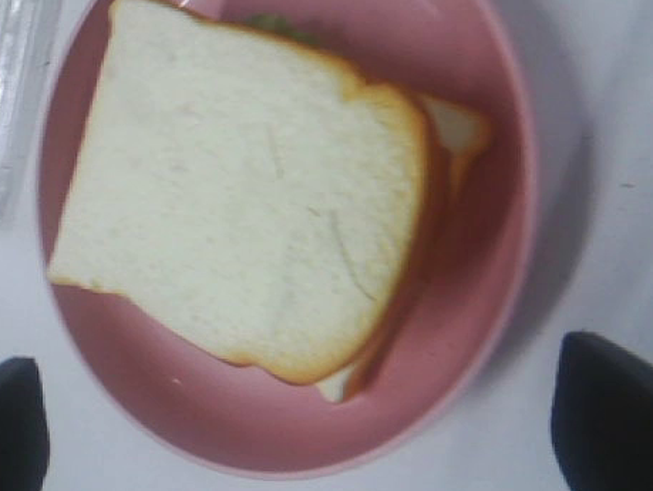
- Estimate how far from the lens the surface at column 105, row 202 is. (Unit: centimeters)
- about 24.9 centimetres
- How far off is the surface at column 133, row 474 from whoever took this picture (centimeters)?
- about 32.8 centimetres
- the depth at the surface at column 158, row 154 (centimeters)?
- about 23.8 centimetres
